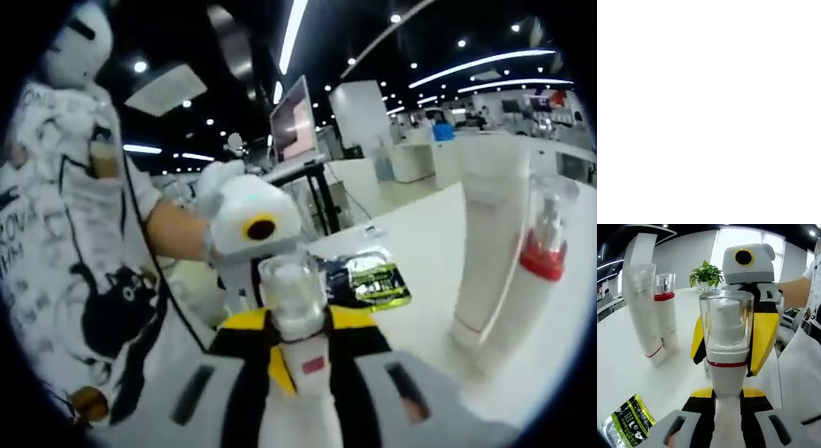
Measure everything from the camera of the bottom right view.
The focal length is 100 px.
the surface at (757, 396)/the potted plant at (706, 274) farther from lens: potted plant at (706, 274)
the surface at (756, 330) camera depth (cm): 6.1
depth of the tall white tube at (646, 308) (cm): 12.6
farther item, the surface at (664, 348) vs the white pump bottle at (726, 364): surface at (664, 348)
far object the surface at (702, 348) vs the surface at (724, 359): surface at (702, 348)
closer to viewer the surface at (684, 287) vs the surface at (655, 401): surface at (655, 401)
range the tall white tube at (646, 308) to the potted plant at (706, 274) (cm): 98.9
